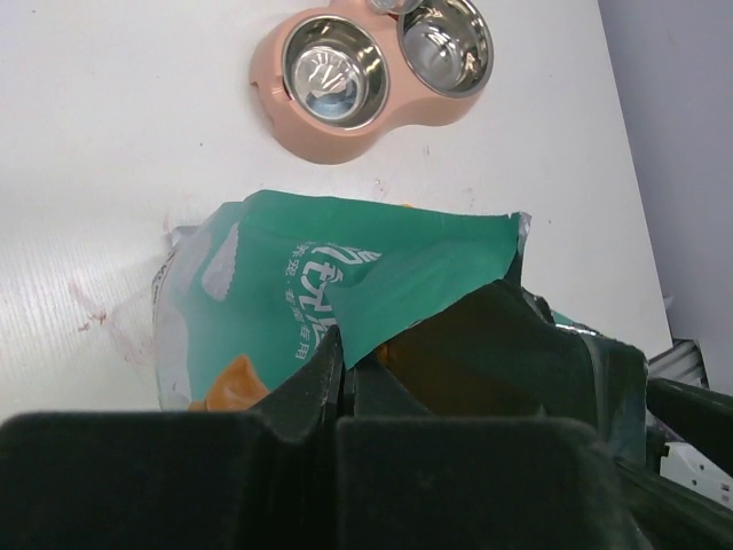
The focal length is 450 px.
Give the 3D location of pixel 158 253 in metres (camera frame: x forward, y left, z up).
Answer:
(0.433, 0.205, 0.026)

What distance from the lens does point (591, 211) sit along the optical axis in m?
0.688

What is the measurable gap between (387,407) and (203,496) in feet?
0.178

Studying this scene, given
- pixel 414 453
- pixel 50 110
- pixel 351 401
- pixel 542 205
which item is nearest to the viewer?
pixel 414 453

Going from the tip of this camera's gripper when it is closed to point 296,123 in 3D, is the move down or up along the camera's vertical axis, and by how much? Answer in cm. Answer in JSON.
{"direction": "up", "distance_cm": 17.9}

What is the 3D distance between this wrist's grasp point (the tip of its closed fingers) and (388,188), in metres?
0.414

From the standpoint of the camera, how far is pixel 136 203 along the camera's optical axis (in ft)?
1.401

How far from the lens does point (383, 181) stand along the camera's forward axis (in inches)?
21.22

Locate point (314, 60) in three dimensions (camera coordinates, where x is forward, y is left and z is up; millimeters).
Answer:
(481, 59, 238)

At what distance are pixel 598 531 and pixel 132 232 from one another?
1.531 ft

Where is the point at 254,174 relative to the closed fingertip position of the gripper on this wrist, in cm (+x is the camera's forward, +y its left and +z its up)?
(32.6, 11.5, 13.1)

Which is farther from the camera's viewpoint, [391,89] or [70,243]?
[391,89]

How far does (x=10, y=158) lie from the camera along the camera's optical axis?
1.271ft

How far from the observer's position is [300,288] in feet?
0.578

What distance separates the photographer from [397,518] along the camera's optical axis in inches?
1.16

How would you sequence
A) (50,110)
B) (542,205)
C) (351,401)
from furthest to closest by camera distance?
1. (542,205)
2. (50,110)
3. (351,401)

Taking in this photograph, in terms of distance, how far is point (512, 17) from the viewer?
2.107ft

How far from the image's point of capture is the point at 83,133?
0.411 metres

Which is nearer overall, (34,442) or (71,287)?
(34,442)

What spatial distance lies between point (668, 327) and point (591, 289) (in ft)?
0.649

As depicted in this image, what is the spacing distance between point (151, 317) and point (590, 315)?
0.598 metres

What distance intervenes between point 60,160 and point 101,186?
0.126 ft

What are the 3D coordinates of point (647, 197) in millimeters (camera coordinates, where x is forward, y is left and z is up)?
(770, -482, 144)

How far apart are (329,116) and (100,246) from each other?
0.864ft

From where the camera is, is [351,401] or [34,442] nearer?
[34,442]

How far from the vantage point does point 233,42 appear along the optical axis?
0.472m

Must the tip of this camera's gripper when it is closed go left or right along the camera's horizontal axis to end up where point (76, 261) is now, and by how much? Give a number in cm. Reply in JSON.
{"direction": "left", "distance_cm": 26.0}
